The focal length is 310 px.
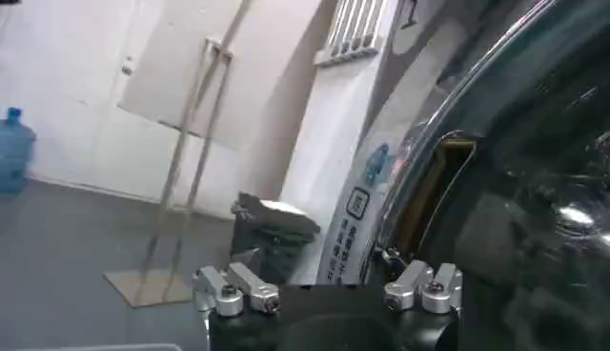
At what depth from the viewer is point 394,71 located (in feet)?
0.959

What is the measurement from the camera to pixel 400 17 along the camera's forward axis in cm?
29.9

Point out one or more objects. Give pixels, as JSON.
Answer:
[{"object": "door", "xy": [515, 219]}]

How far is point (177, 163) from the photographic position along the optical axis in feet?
4.036
